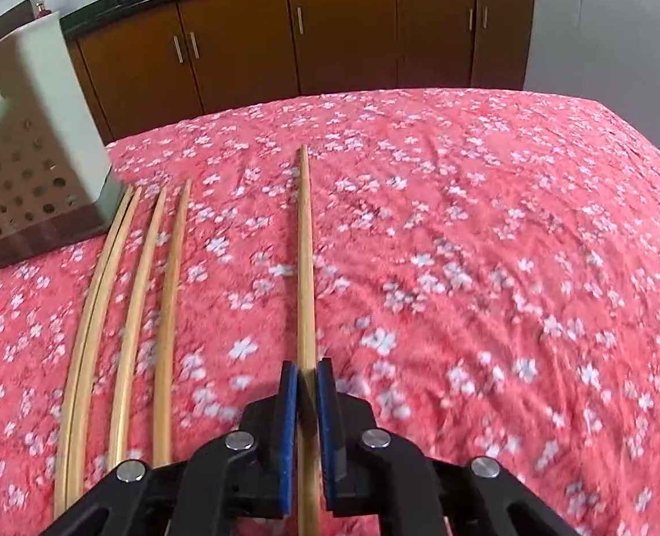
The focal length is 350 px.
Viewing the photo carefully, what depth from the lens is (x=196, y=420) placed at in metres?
0.116

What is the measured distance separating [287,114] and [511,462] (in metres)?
0.288

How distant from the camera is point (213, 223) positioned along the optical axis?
7.45 inches

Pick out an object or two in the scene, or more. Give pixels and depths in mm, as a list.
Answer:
- single chopstick (306, 266): 161 mm

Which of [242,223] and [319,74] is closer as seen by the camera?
[242,223]

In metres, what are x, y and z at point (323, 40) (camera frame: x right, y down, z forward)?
(-0.012, -0.841, 1.111)

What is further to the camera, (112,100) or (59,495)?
(112,100)

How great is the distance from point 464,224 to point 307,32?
4.015 ft

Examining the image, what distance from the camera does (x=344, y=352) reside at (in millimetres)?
134

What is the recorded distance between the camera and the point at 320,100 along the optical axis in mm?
298

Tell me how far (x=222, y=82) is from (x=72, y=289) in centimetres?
121.1

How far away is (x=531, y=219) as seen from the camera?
18.6 cm

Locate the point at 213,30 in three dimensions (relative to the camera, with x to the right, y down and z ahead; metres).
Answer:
(-0.383, -0.825, 0.965)

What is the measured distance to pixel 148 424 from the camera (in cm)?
11.4

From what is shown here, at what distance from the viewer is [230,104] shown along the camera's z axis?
119.8cm

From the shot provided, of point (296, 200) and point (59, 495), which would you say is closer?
point (59, 495)

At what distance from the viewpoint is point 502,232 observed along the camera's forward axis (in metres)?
0.178

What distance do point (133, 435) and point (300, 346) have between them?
0.253 feet
